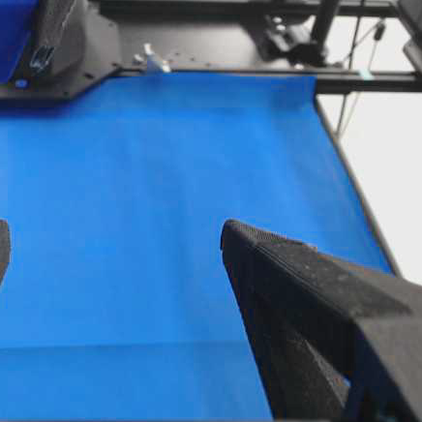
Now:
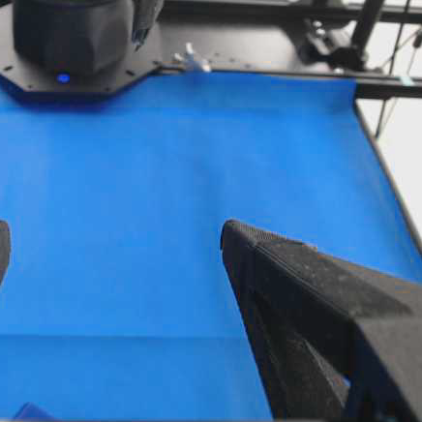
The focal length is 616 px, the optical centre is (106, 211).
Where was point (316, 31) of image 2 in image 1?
[276, 27]
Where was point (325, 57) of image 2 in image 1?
[285, 53]
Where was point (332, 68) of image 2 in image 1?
[292, 64]
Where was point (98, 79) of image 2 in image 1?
[56, 83]
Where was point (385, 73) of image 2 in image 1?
[345, 67]
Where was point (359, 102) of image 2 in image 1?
[320, 98]
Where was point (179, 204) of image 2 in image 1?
[141, 208]
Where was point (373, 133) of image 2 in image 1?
[334, 128]
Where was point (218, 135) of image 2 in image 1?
[179, 137]
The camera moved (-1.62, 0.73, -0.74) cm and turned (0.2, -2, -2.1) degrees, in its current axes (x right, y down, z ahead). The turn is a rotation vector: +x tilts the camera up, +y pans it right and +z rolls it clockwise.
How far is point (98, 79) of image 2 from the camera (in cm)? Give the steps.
Match in image 1: (56, 83)
Lens distortion: small
With the camera's turn undone = (56, 83) rotated by (-0.2, 2, 2.1) degrees = (82, 84)
Disparity in x = 82 − 98 = -16 px
Pixels from centre = 82 − 106 = -24 px
Depth = (focal length × move right − pixels from centre × move ahead) ÷ disparity = (616 × (-1.62) − (-24) × (-0.74)) ÷ (-16) = (-997.92 − 17.76) ÷ (-16) = -1015.68 ÷ (-16) = 63.5 cm
